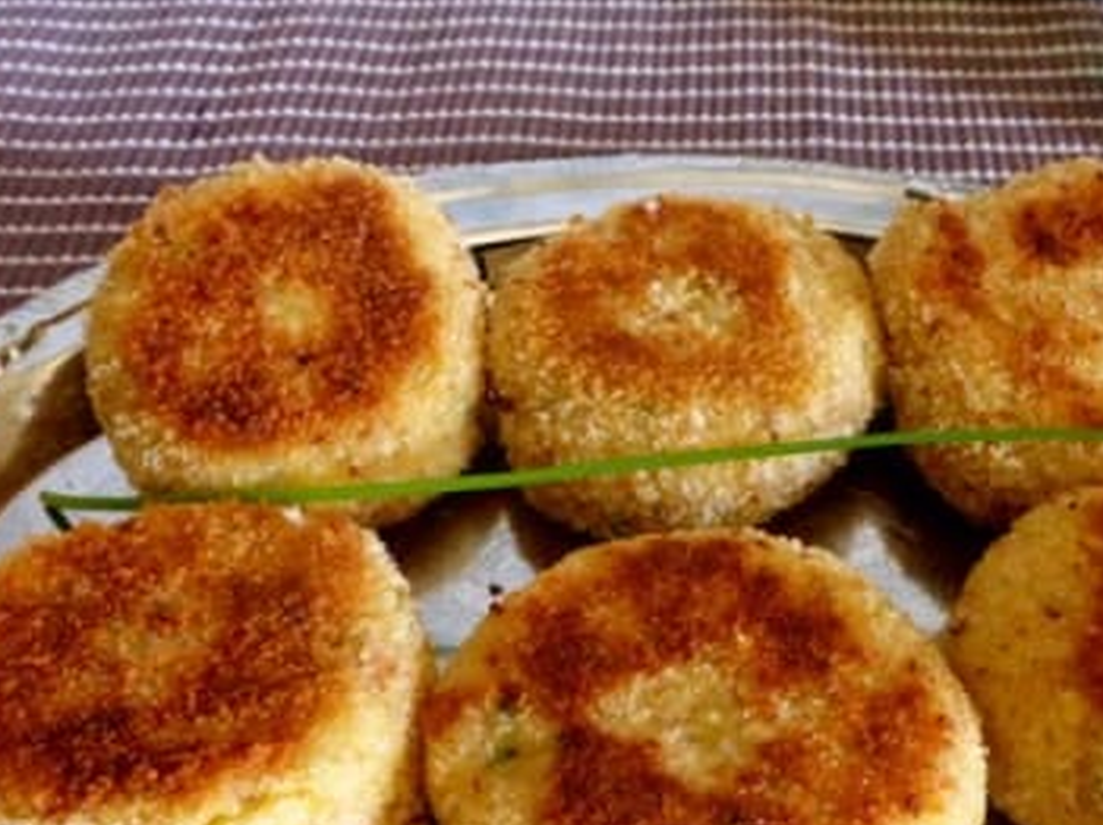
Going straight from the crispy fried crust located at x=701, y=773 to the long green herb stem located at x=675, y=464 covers 2.3 inches.
